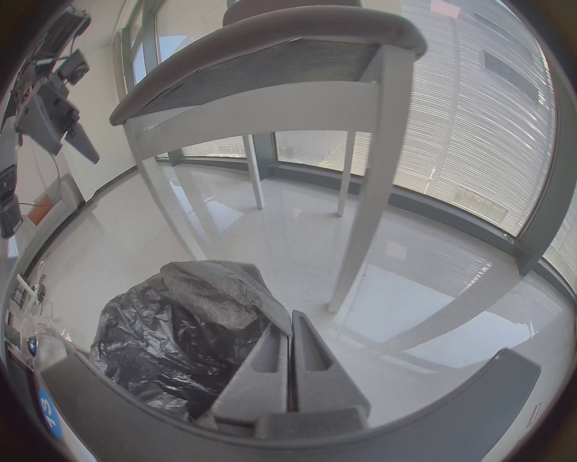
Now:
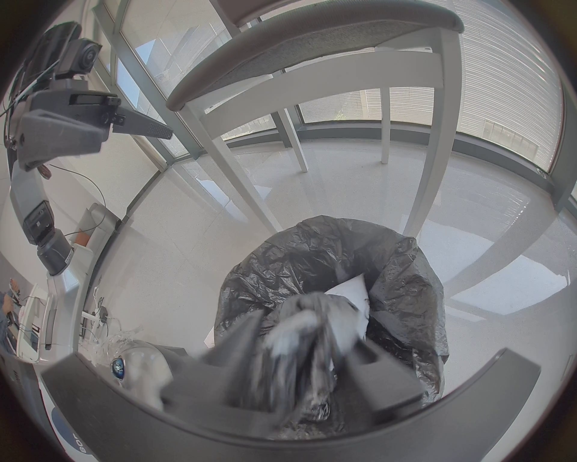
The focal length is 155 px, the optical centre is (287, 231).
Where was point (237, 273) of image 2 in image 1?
[117, 302]
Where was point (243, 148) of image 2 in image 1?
[221, 170]
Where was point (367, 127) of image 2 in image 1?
[335, 177]
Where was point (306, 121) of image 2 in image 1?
[280, 159]
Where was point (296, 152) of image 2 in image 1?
[255, 187]
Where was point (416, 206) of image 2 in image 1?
[342, 273]
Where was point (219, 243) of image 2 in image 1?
[156, 260]
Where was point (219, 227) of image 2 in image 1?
[163, 243]
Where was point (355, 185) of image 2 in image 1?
[302, 232]
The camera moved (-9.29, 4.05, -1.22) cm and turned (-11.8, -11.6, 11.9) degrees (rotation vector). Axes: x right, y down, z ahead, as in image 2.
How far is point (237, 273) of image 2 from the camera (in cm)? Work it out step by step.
Same point in image 1: (117, 302)
Lens distortion: too large to triangulate
Depth: about 18.4 cm
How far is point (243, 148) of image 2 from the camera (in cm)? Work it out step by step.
Same point in image 1: (221, 170)
Lens distortion: too large to triangulate
Depth: about 114.2 cm
